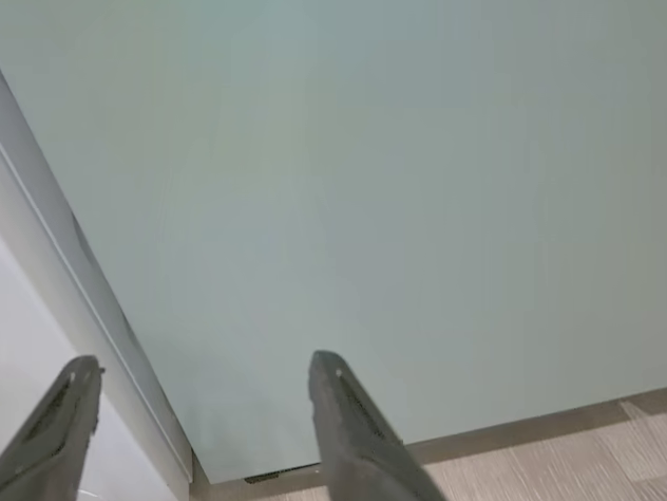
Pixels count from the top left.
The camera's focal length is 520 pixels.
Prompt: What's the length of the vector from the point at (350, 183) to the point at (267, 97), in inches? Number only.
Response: 2.6

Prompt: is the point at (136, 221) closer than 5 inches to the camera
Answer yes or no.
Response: No

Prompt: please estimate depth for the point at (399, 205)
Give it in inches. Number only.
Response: 11.7

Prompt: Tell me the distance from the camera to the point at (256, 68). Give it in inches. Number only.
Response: 9.1

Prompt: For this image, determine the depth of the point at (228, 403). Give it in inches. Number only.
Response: 14.5

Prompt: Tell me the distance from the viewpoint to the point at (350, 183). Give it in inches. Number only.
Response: 11.0

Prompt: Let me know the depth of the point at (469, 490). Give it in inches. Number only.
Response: 20.3

